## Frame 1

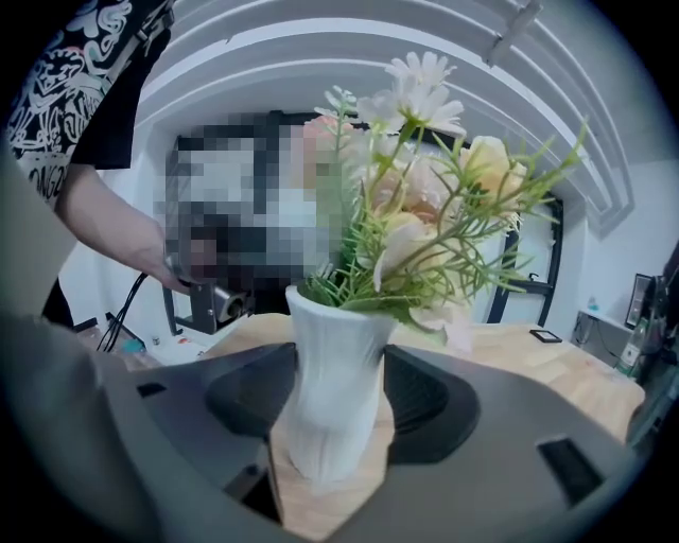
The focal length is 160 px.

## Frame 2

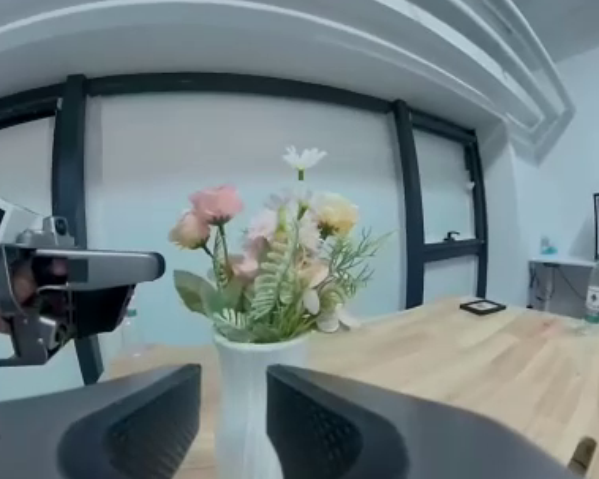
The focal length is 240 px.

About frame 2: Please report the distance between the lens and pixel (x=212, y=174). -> 97.9 centimeters
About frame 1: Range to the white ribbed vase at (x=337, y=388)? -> 8.6 centimeters
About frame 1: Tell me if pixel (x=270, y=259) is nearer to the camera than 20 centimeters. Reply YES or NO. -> YES
